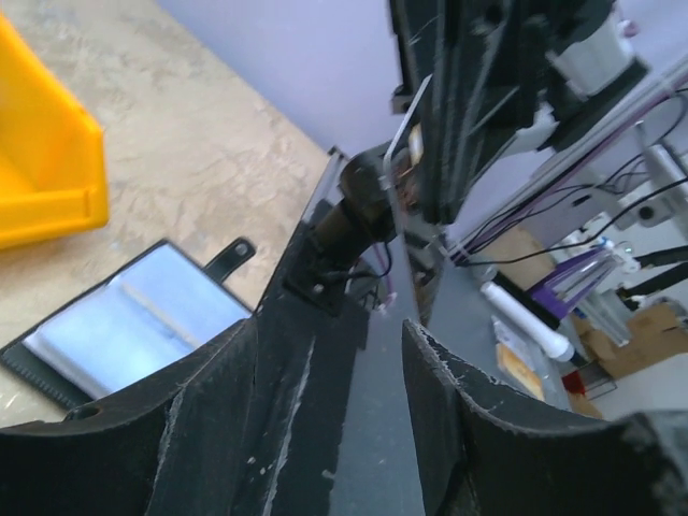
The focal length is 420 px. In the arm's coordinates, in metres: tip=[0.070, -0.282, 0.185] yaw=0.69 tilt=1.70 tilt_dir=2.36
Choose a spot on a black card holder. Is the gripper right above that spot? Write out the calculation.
Black card holder: at (17, 359)
Where the gripper would land: (141, 494)
Gap right in the picture ≈ -0.090 m
Gap up in the picture ≈ 0.047 m
Picture right, in the arm's axes = (cos(yaw), sin(yaw)) = (cos(0.69), sin(0.69)) = (0.771, 0.637)
Picture up, in the arm's axes = (-sin(yaw), cos(yaw)) = (-0.637, 0.771)
Move = gap right · picture right + gap up · picture up = -0.090 · (0.771, 0.637) + 0.047 · (-0.637, 0.771) = (-0.099, -0.021) m
Target = tip + move = (0.070, -0.282) + (-0.099, -0.021) = (-0.029, -0.303) m
Length of the move = √((-0.099)² + (-0.021)²) = 0.101 m
Lined up (within 0.02 m)? 0.101 ≥ 0.02, so no
